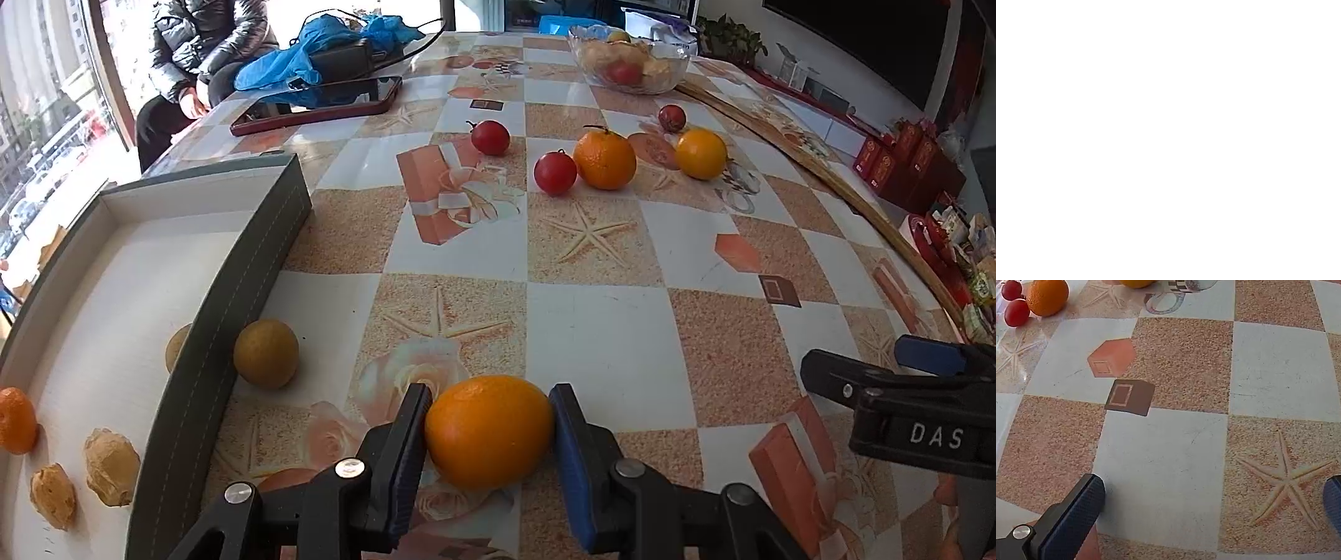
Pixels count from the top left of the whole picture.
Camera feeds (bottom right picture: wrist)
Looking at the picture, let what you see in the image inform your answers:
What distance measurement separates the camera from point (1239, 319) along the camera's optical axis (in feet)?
0.500

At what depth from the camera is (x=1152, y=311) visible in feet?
0.544

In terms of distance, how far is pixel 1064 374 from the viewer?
153 mm

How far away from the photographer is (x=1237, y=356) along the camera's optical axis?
140mm

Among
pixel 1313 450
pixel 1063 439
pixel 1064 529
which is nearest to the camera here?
pixel 1064 529

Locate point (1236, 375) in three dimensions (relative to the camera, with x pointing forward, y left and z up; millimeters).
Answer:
(135, -36, 24)

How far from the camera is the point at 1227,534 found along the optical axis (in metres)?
0.102

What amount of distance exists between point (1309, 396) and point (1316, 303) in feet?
0.274

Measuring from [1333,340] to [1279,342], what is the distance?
3.8 centimetres

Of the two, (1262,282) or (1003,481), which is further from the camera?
(1262,282)

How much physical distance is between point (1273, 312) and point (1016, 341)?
0.641ft

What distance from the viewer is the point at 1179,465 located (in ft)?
0.390

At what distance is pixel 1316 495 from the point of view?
10.2cm

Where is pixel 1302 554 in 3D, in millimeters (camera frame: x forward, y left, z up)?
(92, -55, -60)

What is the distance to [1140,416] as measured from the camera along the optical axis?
13.3 centimetres

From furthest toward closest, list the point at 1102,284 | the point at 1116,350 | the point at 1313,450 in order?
1. the point at 1102,284
2. the point at 1116,350
3. the point at 1313,450

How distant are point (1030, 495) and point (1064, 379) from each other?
0.071 meters

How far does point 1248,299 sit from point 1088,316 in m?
0.115

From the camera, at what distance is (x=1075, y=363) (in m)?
0.156

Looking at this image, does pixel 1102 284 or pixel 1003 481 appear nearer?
pixel 1003 481

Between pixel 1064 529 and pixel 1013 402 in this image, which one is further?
pixel 1013 402

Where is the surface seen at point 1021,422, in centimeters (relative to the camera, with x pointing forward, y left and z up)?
(14.3, 9.1, -0.3)

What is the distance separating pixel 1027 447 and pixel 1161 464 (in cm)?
8.0
